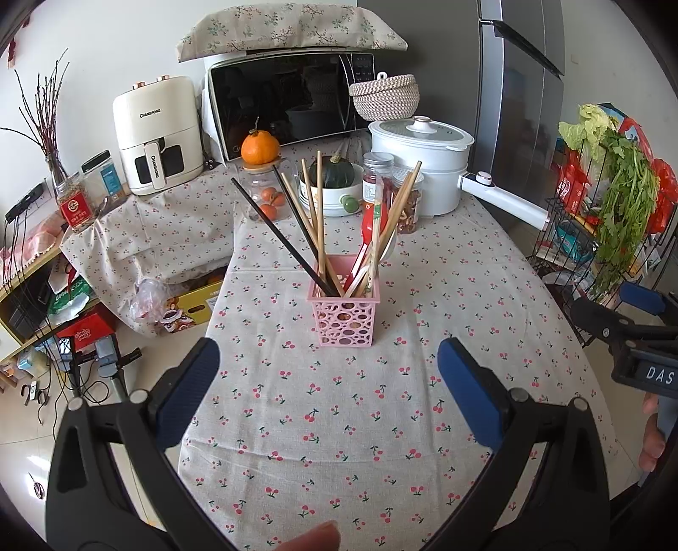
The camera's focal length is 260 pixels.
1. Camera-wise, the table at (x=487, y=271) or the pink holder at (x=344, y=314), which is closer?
The pink holder is closer to the camera.
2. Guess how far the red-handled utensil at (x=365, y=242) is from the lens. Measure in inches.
Its depth is about 12.0 in.
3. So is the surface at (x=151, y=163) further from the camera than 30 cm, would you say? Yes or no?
Yes.
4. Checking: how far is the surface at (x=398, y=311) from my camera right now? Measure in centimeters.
Approximately 37.1 cm.
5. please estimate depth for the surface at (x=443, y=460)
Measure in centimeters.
About 20.3 cm from the camera.
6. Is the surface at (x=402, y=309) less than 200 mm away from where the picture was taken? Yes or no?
No.
